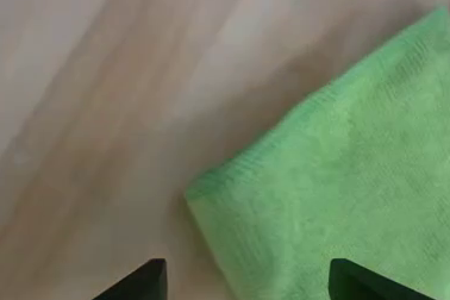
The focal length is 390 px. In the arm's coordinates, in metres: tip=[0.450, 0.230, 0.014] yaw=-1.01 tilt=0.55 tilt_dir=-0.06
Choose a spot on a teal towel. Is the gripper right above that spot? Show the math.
Teal towel: pixel (381, 182)
Going straight down, the gripper lands at: (233, 270)
Error right in the picture: about 0.063 m
Error up in the picture: about 0.033 m
Picture right, in the arm's axes = (cos(yaw), sin(yaw)) = (cos(-1.01), sin(-1.01)) = (0.532, -0.847)
Picture up, in the arm's axes = (-sin(yaw), cos(yaw)) = (0.847, 0.532)
Move = error right * picture right + error up * picture up = 0.063 * (0.532, -0.847) + 0.033 * (0.847, 0.532) = (0.061, -0.036) m
Target = tip + move = (0.450, 0.230) + (0.061, -0.036) = (0.511, 0.194) m
Length of the move = sqrt(0.061^2 + (-0.036)^2) = 0.071 m
Lined up (within 0.02 m)? 0.071 >= 0.02, so no
